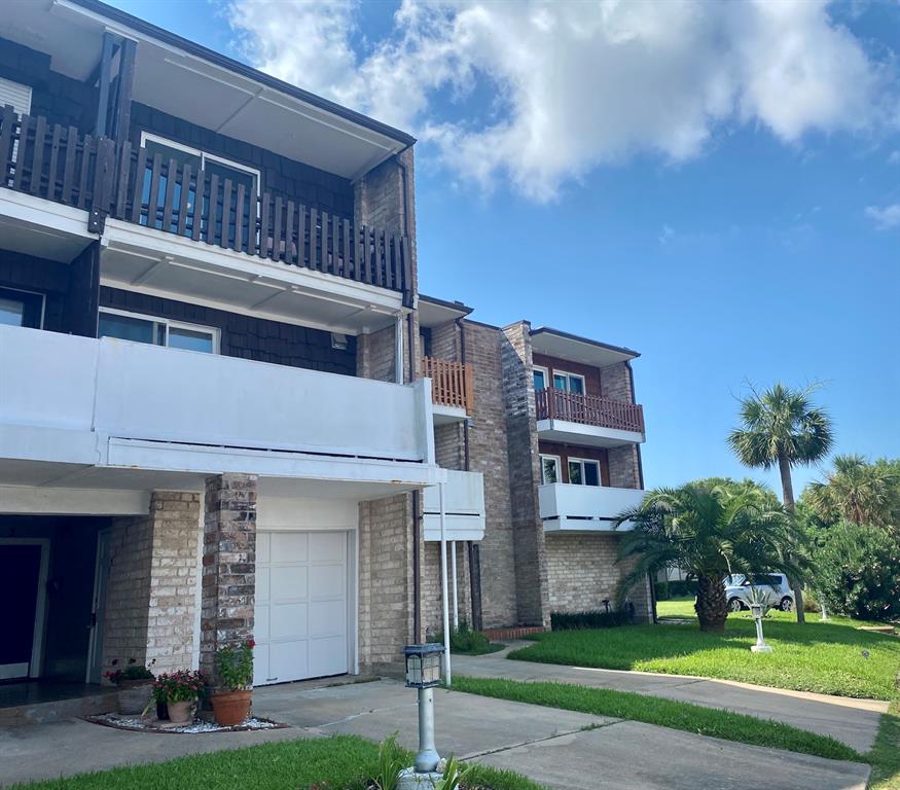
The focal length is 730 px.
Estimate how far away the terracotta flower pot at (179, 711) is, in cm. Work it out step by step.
Edges: (167, 709), (196, 709)
True span ≈ 32.1 cm
Apparent span = 196 − 167 = 29 px
Distance = focal length × true span ÷ apparent span = 730 × 32.1 ÷ 29 = 808.0 cm
